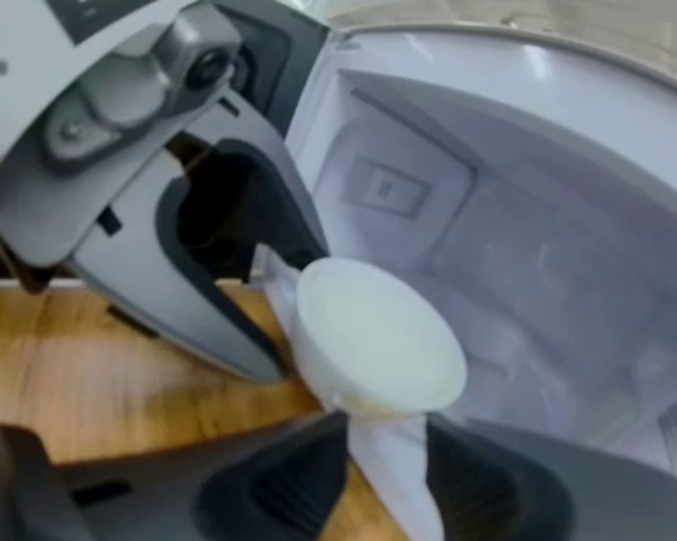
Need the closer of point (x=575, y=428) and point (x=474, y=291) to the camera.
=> Point (x=575, y=428).
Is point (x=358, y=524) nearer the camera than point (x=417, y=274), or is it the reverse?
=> Point (x=358, y=524).
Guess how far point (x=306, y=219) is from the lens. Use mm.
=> 145 mm.
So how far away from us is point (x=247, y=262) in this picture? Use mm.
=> 252 mm.
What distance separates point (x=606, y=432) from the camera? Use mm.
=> 84 mm.
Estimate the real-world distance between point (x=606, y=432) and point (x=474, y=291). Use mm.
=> 268 mm.
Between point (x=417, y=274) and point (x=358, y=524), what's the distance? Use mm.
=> 295 mm.
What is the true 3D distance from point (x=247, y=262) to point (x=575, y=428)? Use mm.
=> 319 mm.
